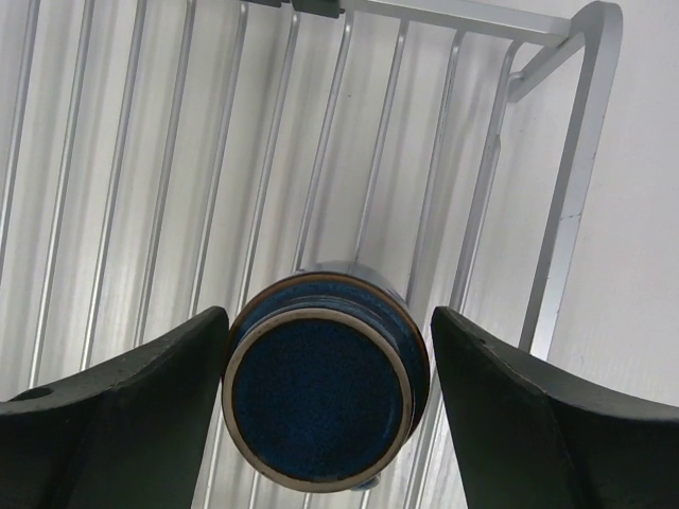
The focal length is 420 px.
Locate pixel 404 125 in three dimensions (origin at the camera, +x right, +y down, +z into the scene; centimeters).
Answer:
(3.6, -7.2, 22.6)

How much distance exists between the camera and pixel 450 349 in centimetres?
12.5

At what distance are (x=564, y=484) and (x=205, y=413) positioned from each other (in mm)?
97

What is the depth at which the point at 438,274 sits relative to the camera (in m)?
0.231

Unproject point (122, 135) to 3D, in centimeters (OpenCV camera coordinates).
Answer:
(-12.0, -6.8, 22.8)

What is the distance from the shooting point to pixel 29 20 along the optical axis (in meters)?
0.225

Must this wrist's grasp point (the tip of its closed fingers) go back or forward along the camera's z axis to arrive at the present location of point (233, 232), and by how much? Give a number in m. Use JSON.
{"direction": "forward", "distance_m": 0.082}

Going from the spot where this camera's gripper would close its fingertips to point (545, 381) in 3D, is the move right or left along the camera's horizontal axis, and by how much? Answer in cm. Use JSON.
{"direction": "right", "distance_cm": 4.4}

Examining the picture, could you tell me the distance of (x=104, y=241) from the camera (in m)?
0.233

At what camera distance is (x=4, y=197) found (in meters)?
0.233

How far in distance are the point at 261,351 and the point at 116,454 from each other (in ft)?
0.145

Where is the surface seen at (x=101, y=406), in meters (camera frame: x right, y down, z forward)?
(-0.040, 0.025, 0.070)

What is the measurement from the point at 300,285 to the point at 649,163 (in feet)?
0.703

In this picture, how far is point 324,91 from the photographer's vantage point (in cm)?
22.5

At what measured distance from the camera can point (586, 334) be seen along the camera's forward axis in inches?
9.12

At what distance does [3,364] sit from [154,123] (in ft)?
0.545

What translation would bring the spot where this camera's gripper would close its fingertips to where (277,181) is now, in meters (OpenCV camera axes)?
(-0.030, -0.062, 0.080)

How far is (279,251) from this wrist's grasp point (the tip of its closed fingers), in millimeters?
91

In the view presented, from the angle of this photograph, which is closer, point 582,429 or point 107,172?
point 582,429

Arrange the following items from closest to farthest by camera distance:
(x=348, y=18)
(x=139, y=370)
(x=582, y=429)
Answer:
(x=582, y=429)
(x=139, y=370)
(x=348, y=18)

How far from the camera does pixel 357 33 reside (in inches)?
8.75

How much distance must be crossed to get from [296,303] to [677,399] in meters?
0.245

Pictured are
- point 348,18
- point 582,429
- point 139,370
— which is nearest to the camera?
point 582,429

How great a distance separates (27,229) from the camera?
0.234 metres

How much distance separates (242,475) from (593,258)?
0.774ft
